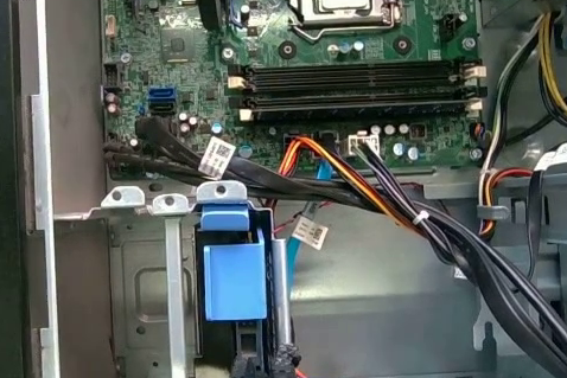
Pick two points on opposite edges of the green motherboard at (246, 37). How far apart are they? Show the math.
Real size ≈ 24.5 cm
Opposite edges: (103, 37), (477, 37)
Size in the image = 477 − 103 = 374 px
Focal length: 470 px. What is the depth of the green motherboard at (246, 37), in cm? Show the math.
Depth = focal length × real size / size in the image = 470 × 24.5 / 374 = 30.8 cm
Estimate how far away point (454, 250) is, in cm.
24.5
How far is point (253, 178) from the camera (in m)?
0.24
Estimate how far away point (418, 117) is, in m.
0.30
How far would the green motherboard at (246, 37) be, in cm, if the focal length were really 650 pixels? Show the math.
Depth = focal length × real size / size in the image = 650 × 24.5 / 374 = 42.6 cm
